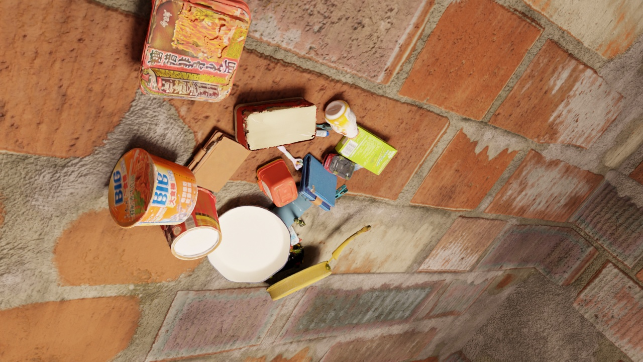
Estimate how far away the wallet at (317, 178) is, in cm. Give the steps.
Edges: (307, 153), (328, 210)
Physical span ≈ 15.1 cm
Span in the image = √((328 - 307)² + (210 - 153)²) = 61 px
Focal length ≈ 460 px
Depth = focal length × physical span / span in the image = 460 × 15.1 / 61 = 113.9 cm
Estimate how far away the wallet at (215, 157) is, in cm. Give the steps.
Edges: (234, 140), (198, 185)
Physical span ≈ 12.6 cm
Span in the image = √((234 - 198)² + (185 - 140)²) = 58 px
Depth = focal length × physical span / span in the image = 460 × 12.6 / 58 = 99.9 cm
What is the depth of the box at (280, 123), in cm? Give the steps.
Edges: (234, 129), (316, 119)
Physical span ≈ 17.3 cm
Span in the image = √((316 - 234)² + (129 - 119)²) = 83 px
Depth = focal length × physical span / span in the image = 460 × 17.3 / 83 = 95.9 cm
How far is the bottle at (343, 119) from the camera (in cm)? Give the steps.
Edges: (330, 102), (354, 137)
Physical span ≈ 10.0 cm
Span in the image = √((354 - 330)² + (137 - 102)²) = 42 px
Depth = focal length × physical span / span in the image = 460 × 10.0 / 42 = 109.5 cm
